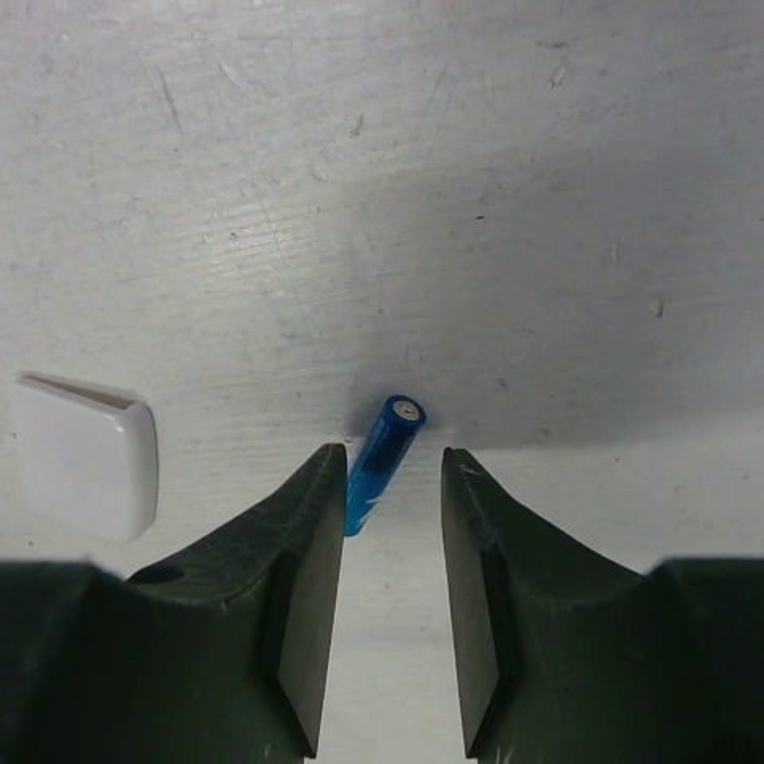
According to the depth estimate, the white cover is 0.163 metres from the camera.
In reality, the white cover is 0.038 metres wide.
